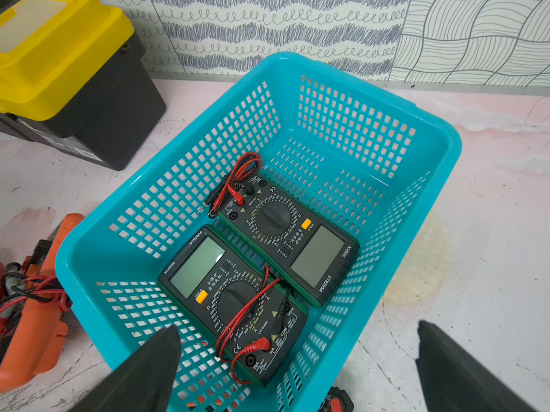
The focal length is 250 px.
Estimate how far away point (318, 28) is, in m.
0.420
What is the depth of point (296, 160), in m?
0.393
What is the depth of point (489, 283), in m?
0.295
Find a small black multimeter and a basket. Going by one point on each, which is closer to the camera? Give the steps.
Small black multimeter: at (298, 240), depth ≈ 30.3 cm
Basket: at (353, 150), depth ≈ 36.5 cm
Depths: 30.3 < 36.5
Answer: small black multimeter
